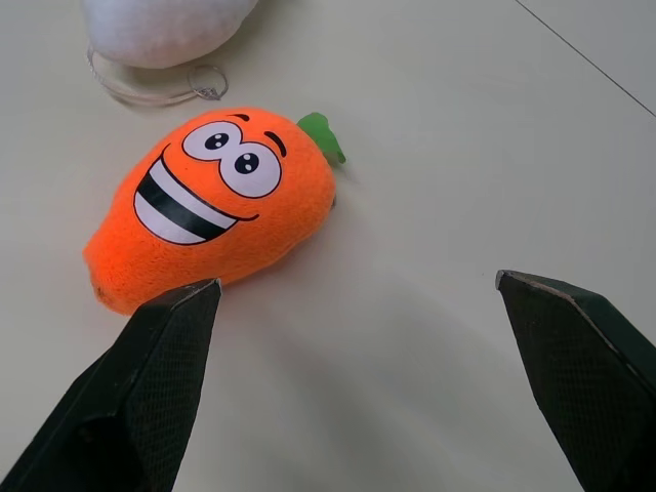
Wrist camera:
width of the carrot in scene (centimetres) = 6
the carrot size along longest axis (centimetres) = 10
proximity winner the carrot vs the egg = carrot
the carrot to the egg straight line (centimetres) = 10
